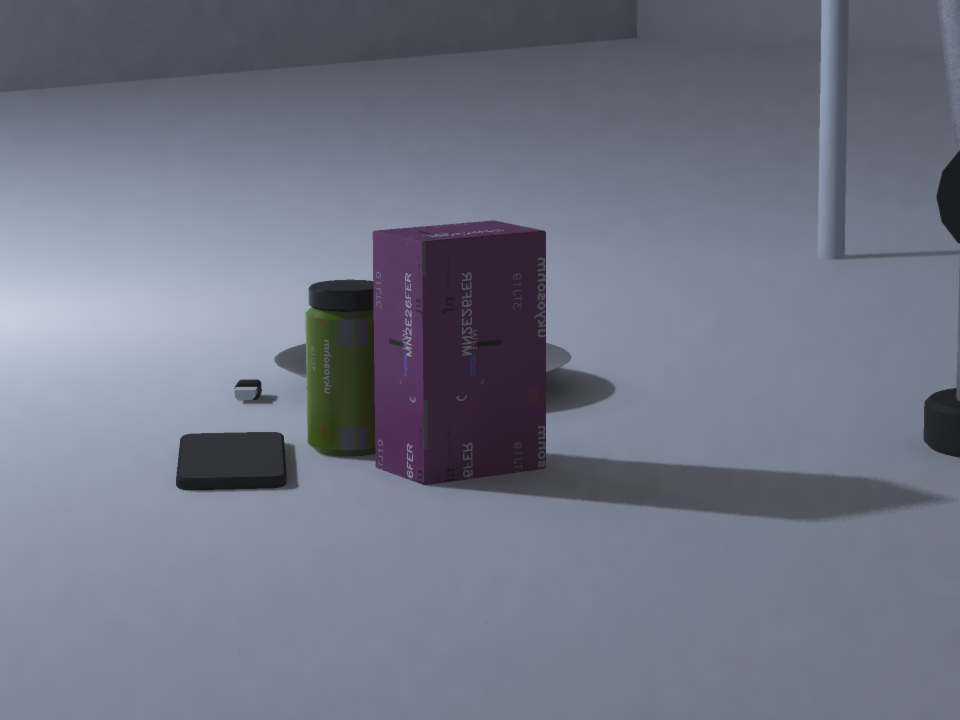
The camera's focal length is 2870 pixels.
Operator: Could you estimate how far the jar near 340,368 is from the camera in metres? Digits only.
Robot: 2.02
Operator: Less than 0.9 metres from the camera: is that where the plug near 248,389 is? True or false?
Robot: false
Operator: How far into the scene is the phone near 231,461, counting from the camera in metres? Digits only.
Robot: 1.99
